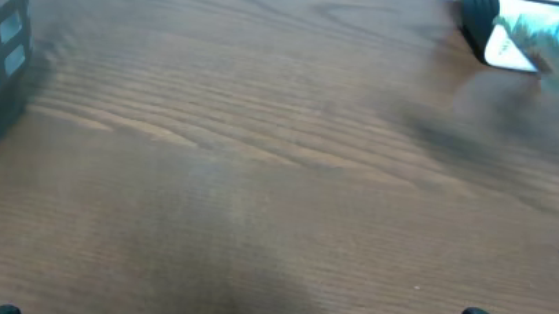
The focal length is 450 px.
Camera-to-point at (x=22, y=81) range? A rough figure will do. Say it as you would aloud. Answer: thirteen inches
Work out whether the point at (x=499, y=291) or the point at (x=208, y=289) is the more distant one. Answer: the point at (x=499, y=291)
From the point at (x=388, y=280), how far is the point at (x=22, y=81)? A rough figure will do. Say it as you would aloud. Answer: twelve inches
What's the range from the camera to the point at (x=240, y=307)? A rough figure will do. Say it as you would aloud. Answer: nine inches
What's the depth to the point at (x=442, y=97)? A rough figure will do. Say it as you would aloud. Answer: seventeen inches
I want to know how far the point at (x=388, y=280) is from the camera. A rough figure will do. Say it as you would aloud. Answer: eleven inches
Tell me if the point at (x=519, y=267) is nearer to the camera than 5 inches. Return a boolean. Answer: false
